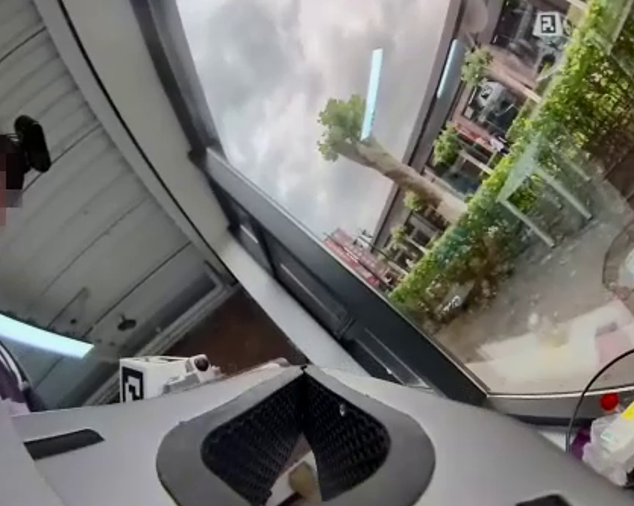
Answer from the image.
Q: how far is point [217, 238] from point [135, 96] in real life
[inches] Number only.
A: 52
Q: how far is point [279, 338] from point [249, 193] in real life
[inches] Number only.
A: 73
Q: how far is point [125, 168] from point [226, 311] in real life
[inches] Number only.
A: 75
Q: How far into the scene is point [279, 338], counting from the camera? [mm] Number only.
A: 2446
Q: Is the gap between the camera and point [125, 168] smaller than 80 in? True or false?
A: True.
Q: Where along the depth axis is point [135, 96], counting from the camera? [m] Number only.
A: 0.83
